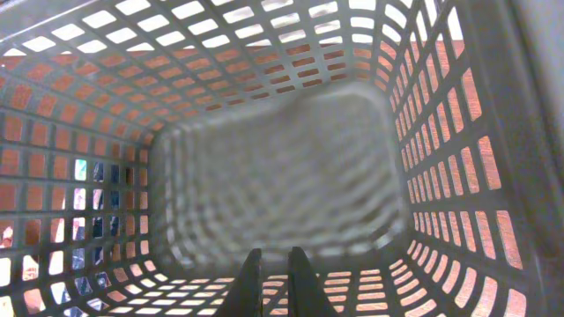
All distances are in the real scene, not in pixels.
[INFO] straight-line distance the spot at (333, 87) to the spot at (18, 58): 335 mm
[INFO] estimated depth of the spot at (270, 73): 341 mm
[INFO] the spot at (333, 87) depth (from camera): 374 mm
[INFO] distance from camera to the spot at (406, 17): 228 mm
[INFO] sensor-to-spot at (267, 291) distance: 297 mm
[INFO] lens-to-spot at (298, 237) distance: 364 mm
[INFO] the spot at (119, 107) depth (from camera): 372 mm
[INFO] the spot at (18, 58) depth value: 269 mm
